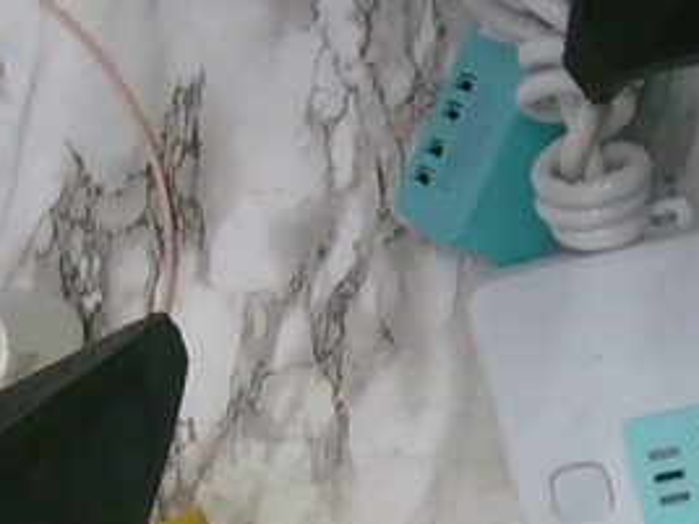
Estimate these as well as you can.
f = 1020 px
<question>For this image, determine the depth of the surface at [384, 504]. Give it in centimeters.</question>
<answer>I'd say 35.4 centimeters.</answer>
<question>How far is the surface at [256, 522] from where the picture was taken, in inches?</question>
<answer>Its depth is about 14.6 inches.</answer>
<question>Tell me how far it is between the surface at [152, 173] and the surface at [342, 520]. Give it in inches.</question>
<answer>About 5.5 inches.</answer>
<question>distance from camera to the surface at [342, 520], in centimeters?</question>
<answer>I'd say 36.0 centimeters.</answer>
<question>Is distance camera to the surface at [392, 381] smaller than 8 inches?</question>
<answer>No</answer>
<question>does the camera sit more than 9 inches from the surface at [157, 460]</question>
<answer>No</answer>
